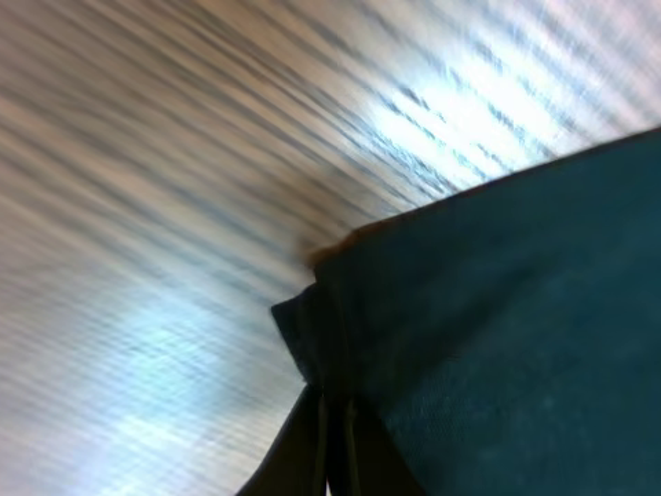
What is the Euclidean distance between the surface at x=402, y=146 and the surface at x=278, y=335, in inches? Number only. 2.4
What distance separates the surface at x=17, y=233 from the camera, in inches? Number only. 4.4
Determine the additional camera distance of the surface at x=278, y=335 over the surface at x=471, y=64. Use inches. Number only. 1.0
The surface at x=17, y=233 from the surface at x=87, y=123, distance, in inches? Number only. 1.4
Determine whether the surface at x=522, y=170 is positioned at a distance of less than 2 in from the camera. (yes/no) No.
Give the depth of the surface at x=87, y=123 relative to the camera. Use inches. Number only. 4.1
